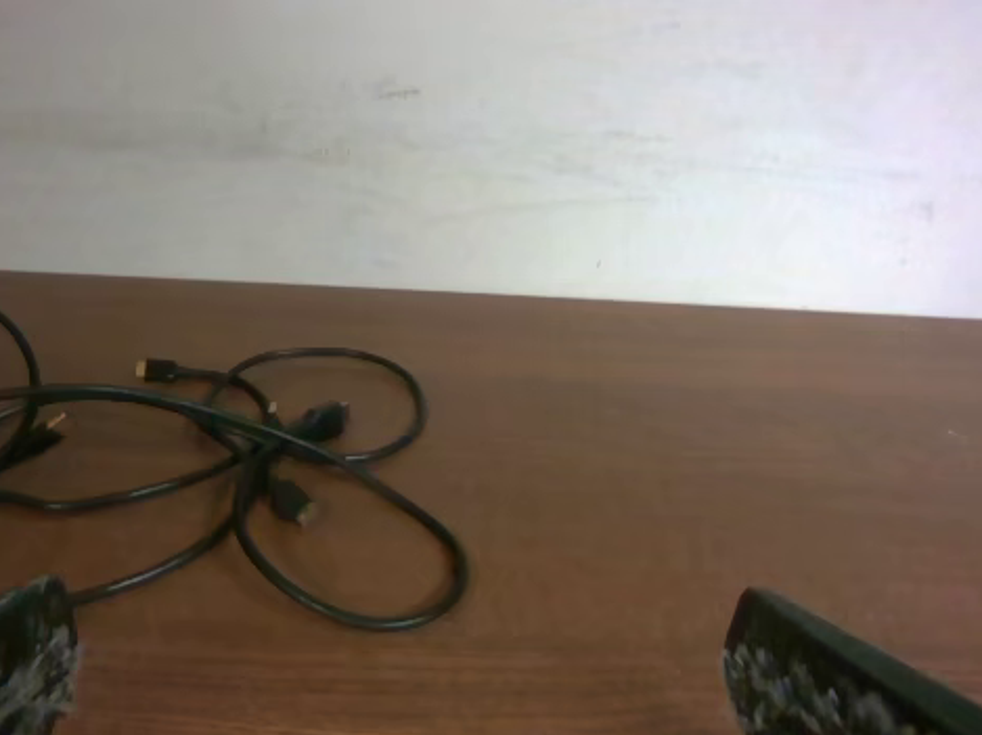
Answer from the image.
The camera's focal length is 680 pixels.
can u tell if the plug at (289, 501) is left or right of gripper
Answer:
Left
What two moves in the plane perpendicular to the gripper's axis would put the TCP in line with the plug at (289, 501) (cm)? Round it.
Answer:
Left by 7 cm and down by 15 cm
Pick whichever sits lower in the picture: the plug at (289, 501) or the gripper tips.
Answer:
The gripper tips
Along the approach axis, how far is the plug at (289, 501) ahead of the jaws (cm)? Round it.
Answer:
23 cm
